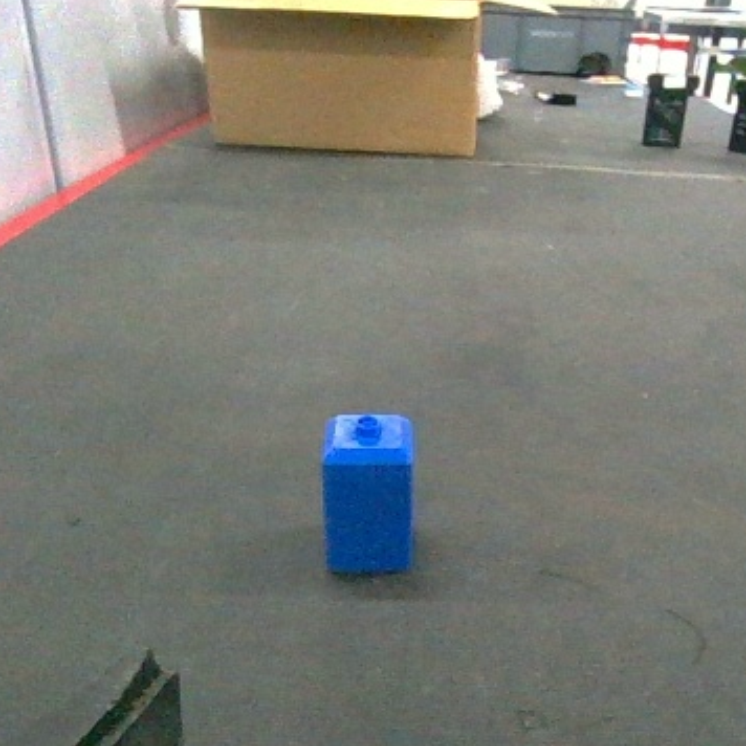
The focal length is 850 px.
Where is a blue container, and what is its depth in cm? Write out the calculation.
Position in the image: (369, 447)
Edges: (368, 415), (368, 573)
Size in the image = 573 - 415 = 158 px
Physical size ≈ 8.2 cm
Depth = focal length · physical size / size in the image = 850 · 8.2 / 158 = 44.1 cm
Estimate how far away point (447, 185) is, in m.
1.259
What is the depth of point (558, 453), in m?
0.566
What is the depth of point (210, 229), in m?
1.014
